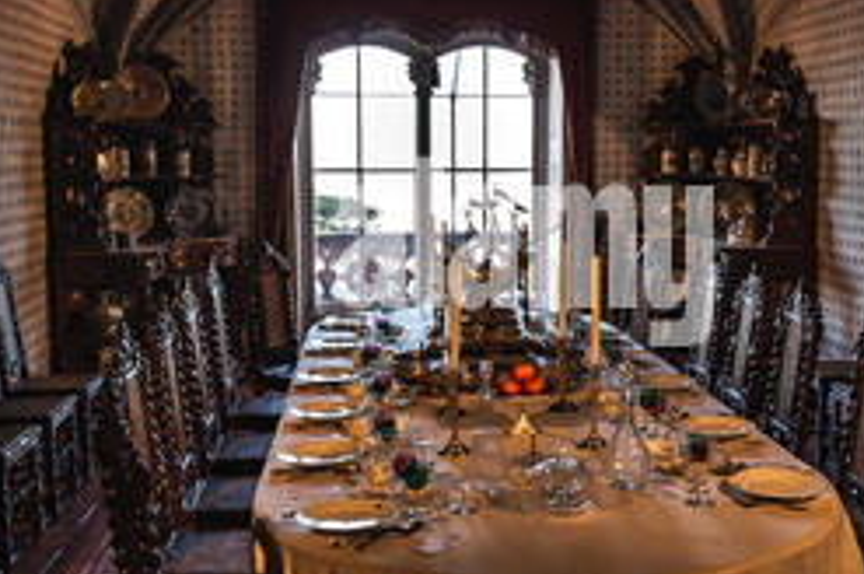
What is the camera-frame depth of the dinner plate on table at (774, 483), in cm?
372.6
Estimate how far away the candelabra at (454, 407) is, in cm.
415.8
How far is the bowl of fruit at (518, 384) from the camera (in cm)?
485.9
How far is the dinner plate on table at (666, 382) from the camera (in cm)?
548.0
